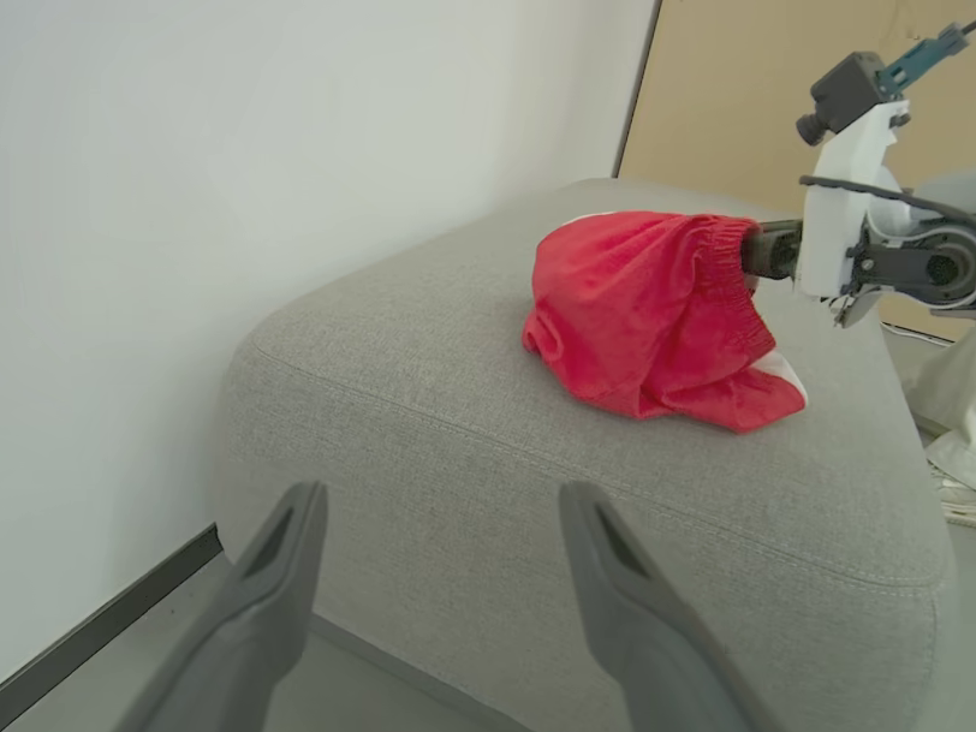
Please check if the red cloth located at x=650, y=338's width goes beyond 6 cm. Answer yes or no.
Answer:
yes
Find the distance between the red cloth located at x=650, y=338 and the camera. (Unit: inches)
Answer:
~14.2 in
